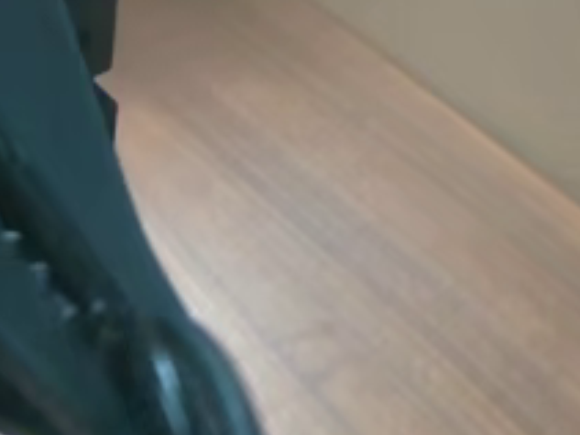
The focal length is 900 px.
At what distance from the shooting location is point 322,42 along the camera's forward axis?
95.7 cm

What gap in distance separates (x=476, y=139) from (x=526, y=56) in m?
0.091

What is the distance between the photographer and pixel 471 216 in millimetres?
749

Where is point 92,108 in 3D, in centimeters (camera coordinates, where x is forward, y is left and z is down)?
(13.4, 2.8, -1.6)

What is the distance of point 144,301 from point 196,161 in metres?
0.647

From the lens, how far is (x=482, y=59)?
0.846m

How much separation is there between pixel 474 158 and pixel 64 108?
2.353 feet

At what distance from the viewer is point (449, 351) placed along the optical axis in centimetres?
62.5

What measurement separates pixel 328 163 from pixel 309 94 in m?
0.110

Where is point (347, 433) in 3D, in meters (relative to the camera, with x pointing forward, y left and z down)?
(0.560, -0.038, 0.136)

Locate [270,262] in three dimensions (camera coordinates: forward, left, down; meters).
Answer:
(0.678, 0.012, 0.034)

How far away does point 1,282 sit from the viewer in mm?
118

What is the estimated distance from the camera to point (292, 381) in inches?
23.23

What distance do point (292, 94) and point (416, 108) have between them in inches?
4.82

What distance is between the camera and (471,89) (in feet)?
2.847

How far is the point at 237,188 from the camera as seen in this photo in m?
0.744

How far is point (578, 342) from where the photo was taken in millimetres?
645

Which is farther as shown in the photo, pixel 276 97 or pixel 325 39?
pixel 325 39

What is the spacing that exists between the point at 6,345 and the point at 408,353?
52.3cm
